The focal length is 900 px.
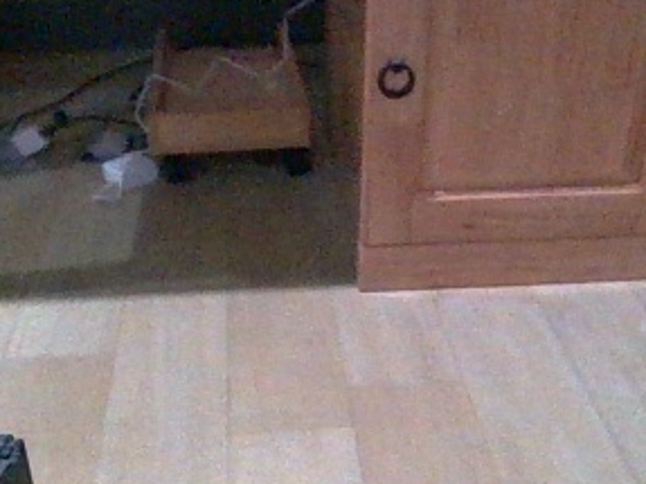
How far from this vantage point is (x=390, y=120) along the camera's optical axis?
1.037m

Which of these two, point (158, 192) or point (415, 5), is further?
point (158, 192)

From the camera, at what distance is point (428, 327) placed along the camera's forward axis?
1047mm

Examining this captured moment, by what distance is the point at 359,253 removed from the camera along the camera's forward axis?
111.8 cm

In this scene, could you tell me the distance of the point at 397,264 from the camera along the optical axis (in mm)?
1124

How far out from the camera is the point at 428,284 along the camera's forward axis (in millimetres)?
1138

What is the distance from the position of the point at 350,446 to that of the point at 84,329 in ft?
1.203

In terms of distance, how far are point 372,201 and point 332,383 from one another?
0.240 meters

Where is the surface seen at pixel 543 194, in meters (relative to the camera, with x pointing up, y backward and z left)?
(0.057, -1.092, -0.267)

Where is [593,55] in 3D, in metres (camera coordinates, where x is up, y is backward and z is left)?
(0.210, -1.016, -0.303)

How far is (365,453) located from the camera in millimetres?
871

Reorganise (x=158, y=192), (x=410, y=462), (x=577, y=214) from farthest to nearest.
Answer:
1. (x=158, y=192)
2. (x=577, y=214)
3. (x=410, y=462)

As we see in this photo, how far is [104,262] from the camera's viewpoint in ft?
3.886

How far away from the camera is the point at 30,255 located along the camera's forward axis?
3.953ft

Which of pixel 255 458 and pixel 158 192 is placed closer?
pixel 255 458

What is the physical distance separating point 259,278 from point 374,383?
0.251 meters

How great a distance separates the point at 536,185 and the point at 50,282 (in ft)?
2.042
